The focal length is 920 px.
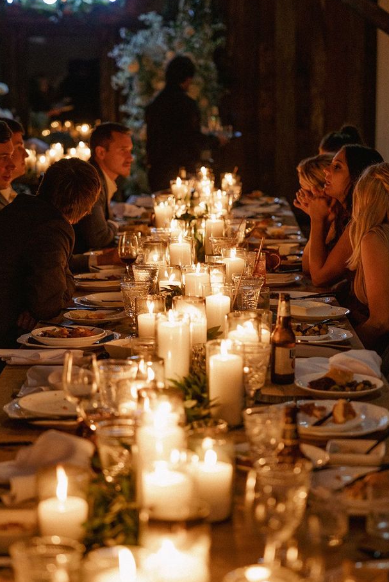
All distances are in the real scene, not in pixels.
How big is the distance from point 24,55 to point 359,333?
10.1 m

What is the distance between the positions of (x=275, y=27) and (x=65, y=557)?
9.81m

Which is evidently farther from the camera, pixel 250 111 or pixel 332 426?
pixel 250 111

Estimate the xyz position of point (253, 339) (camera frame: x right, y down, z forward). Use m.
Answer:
(0.15, 0.12, 2.29)

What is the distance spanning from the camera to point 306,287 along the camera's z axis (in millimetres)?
4144

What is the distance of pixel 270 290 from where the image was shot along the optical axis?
404 cm

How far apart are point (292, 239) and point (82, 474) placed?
4.06 metres

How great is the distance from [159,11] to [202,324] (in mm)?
9980

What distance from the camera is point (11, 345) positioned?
11.6 ft

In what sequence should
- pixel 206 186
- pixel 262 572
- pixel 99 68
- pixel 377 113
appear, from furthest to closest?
pixel 99 68 > pixel 377 113 > pixel 206 186 > pixel 262 572

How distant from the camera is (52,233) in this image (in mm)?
3525

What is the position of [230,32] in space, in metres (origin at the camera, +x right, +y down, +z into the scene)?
(0.41, -2.97, 10.57)

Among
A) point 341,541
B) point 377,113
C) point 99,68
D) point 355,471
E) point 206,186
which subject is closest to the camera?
point 341,541

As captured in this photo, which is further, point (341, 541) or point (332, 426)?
point (332, 426)

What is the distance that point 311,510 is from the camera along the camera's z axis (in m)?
1.41

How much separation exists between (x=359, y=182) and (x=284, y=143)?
6879 mm

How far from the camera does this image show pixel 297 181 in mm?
10346

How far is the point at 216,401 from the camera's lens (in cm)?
205

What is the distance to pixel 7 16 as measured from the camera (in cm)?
1208

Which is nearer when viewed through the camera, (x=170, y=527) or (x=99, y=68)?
(x=170, y=527)

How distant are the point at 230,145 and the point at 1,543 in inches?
377

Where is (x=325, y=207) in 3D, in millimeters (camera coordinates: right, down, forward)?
(632, -402, 4444)

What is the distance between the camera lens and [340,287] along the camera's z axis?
13.8 feet
